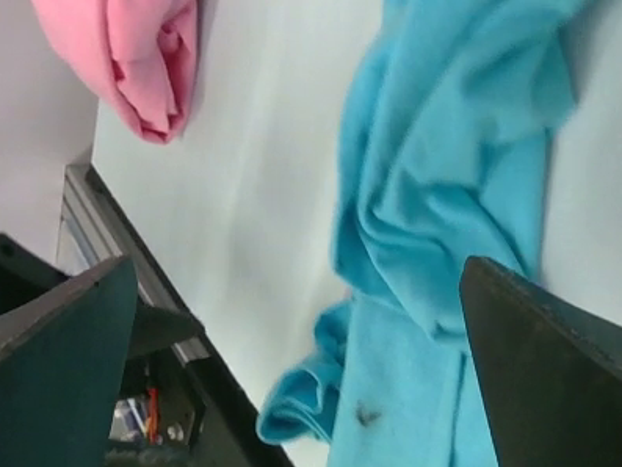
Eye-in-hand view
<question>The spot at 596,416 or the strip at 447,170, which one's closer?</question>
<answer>spot at 596,416</answer>
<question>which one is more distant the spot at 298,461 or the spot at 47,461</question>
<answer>spot at 298,461</answer>
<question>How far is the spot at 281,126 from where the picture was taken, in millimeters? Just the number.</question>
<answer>357</answer>
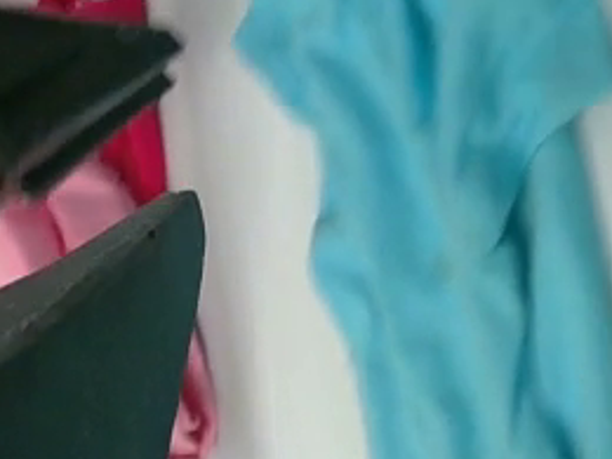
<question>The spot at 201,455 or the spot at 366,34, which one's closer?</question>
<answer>spot at 366,34</answer>
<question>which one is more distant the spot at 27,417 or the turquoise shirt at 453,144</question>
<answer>turquoise shirt at 453,144</answer>
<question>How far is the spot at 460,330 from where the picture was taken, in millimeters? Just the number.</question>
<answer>311</answer>
